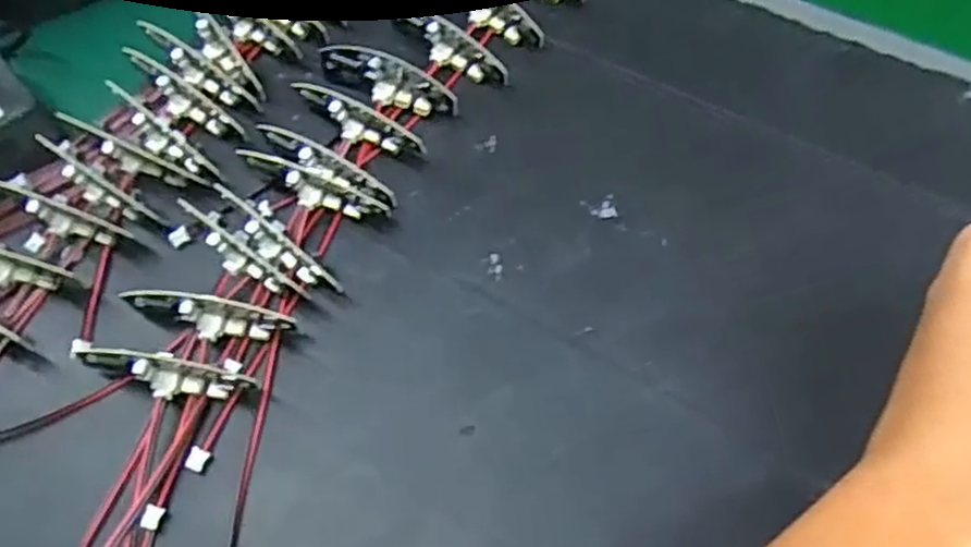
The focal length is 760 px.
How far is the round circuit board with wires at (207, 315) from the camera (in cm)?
27.5
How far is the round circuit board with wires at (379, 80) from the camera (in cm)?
32.5
